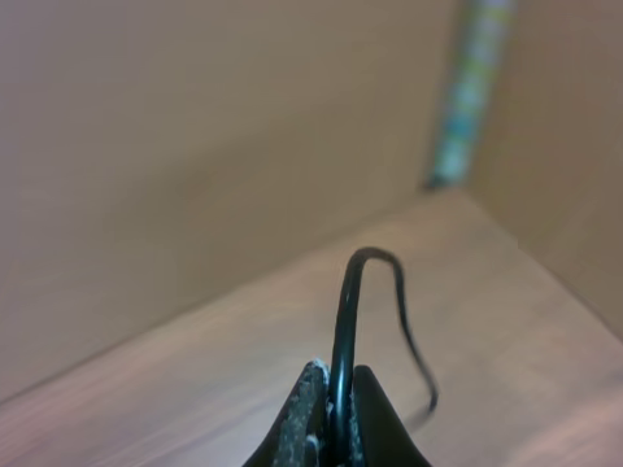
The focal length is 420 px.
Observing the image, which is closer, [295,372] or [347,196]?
[295,372]

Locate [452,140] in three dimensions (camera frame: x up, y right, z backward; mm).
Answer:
(147, 223, -647)

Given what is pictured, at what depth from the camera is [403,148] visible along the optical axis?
59.7 centimetres

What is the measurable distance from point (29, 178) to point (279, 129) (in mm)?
235

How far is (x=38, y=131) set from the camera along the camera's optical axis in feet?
1.171

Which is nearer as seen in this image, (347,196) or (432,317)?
(432,317)

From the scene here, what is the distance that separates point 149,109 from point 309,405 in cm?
37.2

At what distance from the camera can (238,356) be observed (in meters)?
0.566

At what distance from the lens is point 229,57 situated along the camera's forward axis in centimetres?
38.6

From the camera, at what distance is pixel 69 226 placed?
430 millimetres

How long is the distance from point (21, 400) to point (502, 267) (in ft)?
2.191

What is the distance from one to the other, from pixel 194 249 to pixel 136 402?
20.5cm

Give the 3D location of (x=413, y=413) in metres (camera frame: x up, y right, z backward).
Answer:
(-0.216, 0.123, -0.496)

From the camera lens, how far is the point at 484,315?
557 millimetres

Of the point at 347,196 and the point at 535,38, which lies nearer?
the point at 535,38

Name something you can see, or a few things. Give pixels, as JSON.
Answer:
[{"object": "single cable", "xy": [354, 271]}]

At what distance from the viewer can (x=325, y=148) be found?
521 mm

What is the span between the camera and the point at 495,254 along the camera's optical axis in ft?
2.011
